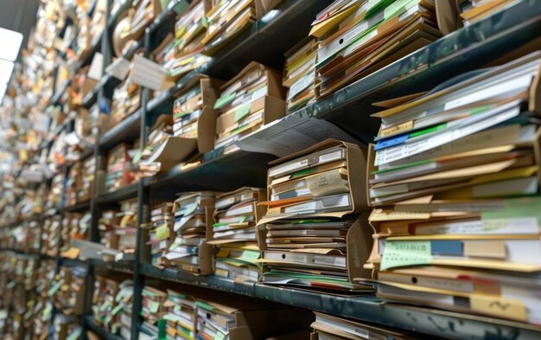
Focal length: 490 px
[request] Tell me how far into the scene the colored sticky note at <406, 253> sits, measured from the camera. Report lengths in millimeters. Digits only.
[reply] 870
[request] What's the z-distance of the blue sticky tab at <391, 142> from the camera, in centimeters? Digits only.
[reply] 92.1
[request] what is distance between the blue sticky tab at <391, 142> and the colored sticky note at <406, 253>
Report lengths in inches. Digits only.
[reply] 8.2
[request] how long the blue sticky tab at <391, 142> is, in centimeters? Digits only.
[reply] 6.8
